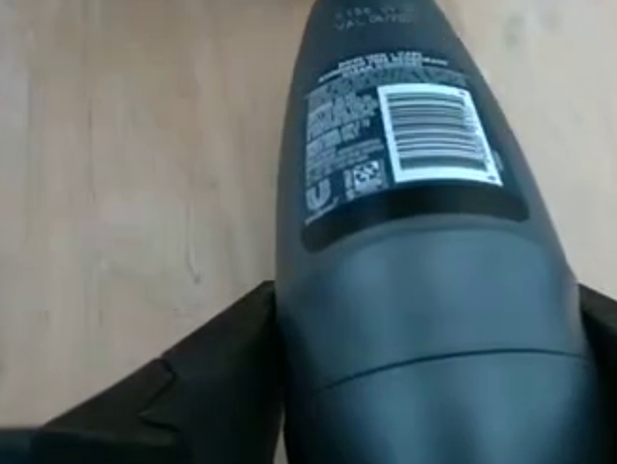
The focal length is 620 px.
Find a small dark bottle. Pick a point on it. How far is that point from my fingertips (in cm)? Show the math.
Where the fingertips would meet: at (417, 309), depth: about 10.9 cm
Small dark bottle: at (400, 141), depth: about 9.0 cm
Forward = object depth - fingertip depth = 9.0 - 10.9 = -1.9 cm
Right of the fingertips: about -0.4 cm
Down from the fingertips: about -2.8 cm
Total distance = sqrt(forward^2 + right^2 + down^2) = sqrt((-1.9)^2 + (-0.4)^2 + (-2.8)^2) = 3.4 cm
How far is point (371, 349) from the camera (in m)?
0.07
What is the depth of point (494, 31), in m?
0.16
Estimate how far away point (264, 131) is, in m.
0.13
